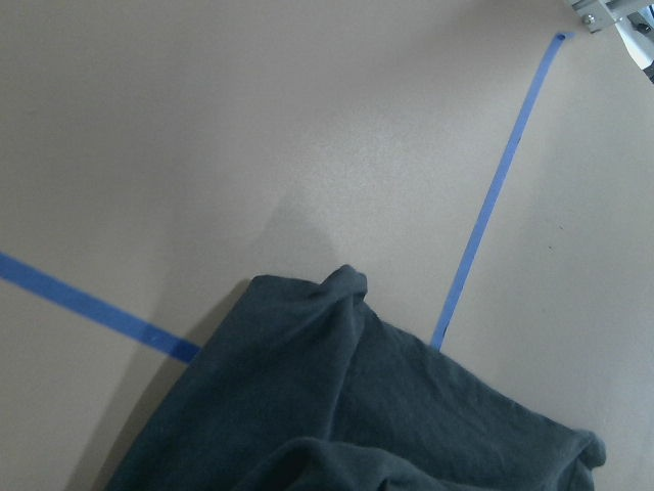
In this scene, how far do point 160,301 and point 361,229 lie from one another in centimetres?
12.1

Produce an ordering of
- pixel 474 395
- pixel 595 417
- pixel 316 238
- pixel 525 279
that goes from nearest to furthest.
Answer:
pixel 316 238 → pixel 474 395 → pixel 525 279 → pixel 595 417

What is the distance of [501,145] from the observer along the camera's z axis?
1.161ft

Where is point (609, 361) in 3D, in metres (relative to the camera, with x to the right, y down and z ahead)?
(0.240, 0.096, 0.404)

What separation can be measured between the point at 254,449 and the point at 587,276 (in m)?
0.30

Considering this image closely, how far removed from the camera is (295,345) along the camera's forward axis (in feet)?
0.83

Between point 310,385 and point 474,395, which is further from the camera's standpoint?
point 474,395

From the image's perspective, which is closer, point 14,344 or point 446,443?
point 14,344

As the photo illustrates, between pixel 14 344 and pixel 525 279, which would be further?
pixel 525 279

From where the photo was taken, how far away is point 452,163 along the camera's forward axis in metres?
0.33

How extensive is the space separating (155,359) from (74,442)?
5.0 cm

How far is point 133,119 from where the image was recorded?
0.771 feet

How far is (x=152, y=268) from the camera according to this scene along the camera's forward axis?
0.777ft

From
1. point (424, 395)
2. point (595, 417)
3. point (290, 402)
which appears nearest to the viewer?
point (290, 402)

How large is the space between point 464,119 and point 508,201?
7.0 cm

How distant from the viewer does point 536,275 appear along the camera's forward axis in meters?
0.36

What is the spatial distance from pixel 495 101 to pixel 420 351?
0.19 metres

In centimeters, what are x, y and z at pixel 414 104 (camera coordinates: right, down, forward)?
(5.8, -9.5, 31.6)

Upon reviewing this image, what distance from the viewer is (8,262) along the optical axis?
8.23 inches

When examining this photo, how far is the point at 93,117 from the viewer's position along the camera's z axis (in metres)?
0.23

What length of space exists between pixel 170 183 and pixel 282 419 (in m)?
0.14

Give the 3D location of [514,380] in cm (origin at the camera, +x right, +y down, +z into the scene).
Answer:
(13.6, 9.6, 34.6)

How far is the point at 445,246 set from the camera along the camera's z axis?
0.32 meters
